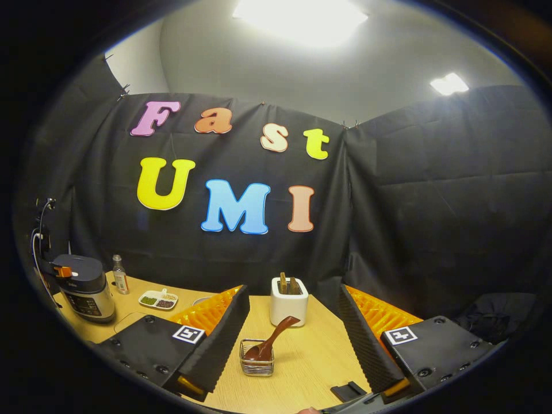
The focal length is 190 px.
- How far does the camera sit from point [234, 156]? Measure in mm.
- The camera is 1057 mm from point [234, 156].
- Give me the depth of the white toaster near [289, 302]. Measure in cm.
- Roughly 52.5 cm.
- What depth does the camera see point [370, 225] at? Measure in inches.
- 38.7 in, roughly.
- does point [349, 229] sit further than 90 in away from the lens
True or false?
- False.
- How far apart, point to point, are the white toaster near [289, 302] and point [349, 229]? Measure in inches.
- I get 29.4 in.
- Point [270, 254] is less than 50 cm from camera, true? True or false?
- False.
